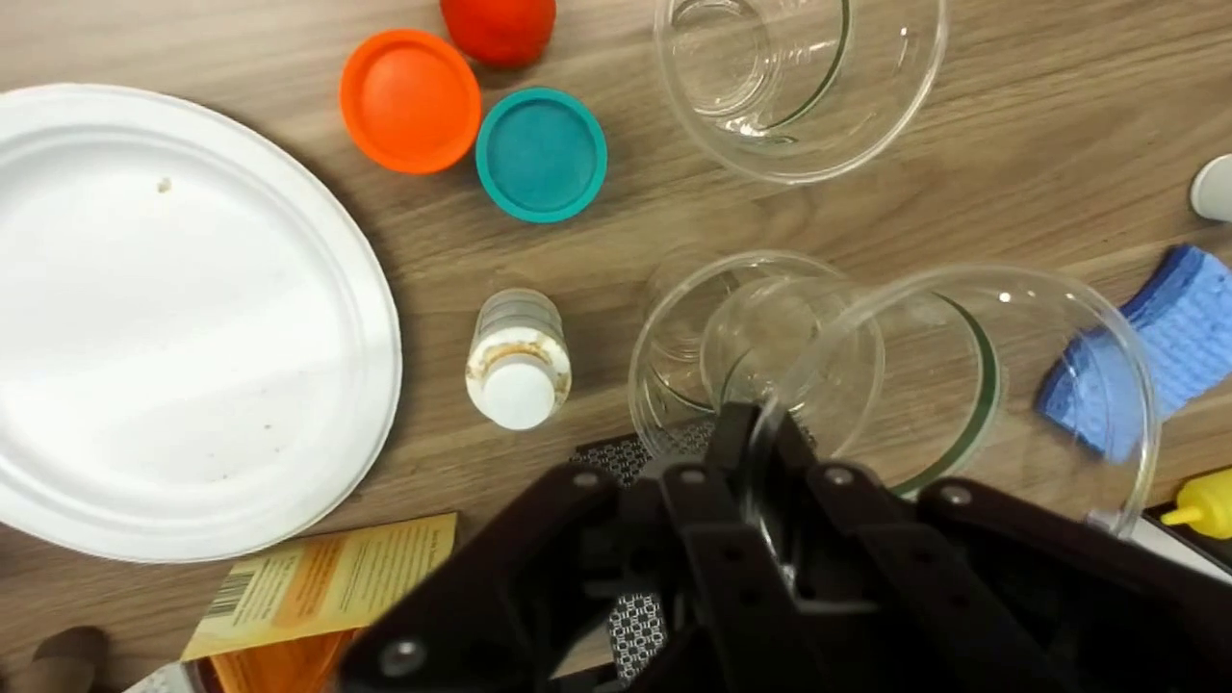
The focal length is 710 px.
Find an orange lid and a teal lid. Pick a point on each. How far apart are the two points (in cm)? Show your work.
Orange lid: pixel (412, 109), depth ≈ 26.4 cm
Teal lid: pixel (541, 147), depth ≈ 27.7 cm
Offset across the image ≈ 4.8 cm
Depth offset = 27.7 - 26.4 = 1.3 cm
Total distance = √(offset across the image² + depth offset²) = √(4.8² + 1.3²) = 5.0 cm
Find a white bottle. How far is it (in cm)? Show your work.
Position in the image: (520, 373)
Edges: (468, 359), (568, 359)
Size in pixels = 568 - 468 = 100 px
Physical size ≈ 3.9 cm
Depth = focal length · physical size / size in pixels = 710 · 3.9 / 100 = 27.7 cm
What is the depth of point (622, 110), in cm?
32.3
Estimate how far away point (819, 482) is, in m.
0.127
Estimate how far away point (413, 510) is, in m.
0.375
